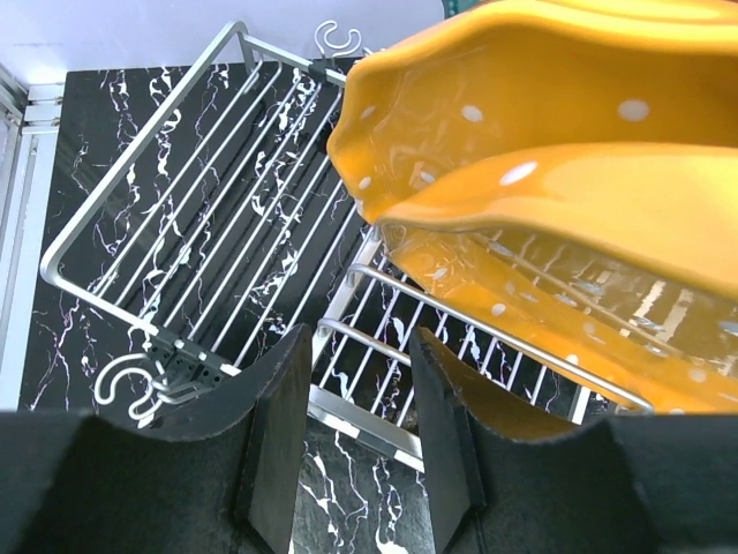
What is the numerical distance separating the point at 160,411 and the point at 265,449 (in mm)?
373

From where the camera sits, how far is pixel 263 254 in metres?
0.451

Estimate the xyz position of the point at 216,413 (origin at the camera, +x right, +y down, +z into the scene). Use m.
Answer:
(-0.026, 0.023, 0.076)

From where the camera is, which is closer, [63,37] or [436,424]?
[436,424]

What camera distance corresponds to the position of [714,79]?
0.092 m

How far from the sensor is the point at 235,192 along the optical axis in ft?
1.549

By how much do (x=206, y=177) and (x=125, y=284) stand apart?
0.452ft

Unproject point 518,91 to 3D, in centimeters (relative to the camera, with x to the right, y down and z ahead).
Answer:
(4.0, -5.2, 12.2)

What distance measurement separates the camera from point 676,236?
0.261 feet

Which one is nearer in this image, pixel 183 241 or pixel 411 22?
pixel 183 241

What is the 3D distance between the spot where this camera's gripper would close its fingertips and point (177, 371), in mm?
256

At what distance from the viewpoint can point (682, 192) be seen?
0.081 m

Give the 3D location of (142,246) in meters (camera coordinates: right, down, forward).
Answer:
(-0.229, -0.035, 0.448)

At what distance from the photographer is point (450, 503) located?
0.084 metres

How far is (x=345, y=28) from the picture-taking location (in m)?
0.499

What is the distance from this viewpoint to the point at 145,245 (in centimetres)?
44.9

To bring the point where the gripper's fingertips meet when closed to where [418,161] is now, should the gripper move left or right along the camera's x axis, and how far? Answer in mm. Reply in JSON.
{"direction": "right", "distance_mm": 21}

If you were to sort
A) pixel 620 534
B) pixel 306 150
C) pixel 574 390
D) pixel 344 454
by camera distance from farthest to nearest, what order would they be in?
pixel 306 150 → pixel 574 390 → pixel 344 454 → pixel 620 534

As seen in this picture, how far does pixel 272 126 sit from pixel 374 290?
0.728 feet

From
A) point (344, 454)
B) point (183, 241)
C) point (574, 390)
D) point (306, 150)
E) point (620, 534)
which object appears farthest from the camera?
point (306, 150)

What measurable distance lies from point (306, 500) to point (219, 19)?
485 millimetres

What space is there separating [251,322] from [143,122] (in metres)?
0.266

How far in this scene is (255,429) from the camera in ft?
0.230

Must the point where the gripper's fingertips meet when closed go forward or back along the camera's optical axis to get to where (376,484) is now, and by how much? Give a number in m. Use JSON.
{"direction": "forward", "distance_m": 0.236}

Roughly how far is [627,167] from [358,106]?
9.4cm

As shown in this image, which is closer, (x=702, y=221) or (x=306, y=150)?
(x=702, y=221)

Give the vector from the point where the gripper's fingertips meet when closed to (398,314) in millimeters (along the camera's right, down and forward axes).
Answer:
(29, 13, 287)
